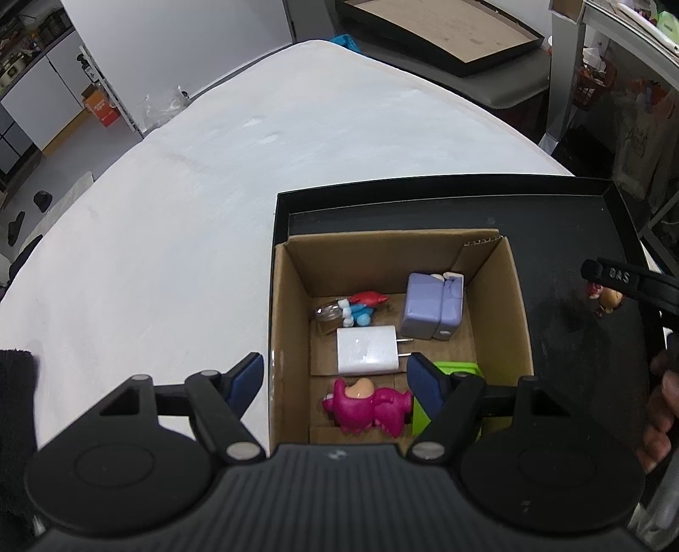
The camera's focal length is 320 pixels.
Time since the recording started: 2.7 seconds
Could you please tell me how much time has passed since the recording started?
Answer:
2.7 seconds.
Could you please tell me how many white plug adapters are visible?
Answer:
Just one.
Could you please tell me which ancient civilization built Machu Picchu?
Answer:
The Inca civilization built Machu Picchu.
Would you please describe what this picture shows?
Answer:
A gripper is positioned over an open cardboard box holding a magenta toy, a white plug adapter, a lavender object, a bright green object and other small items, set in a black tray on a white-covered table.
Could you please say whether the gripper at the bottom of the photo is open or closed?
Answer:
It is open.
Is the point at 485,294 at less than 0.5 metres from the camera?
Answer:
yes
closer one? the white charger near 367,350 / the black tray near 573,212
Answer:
the white charger
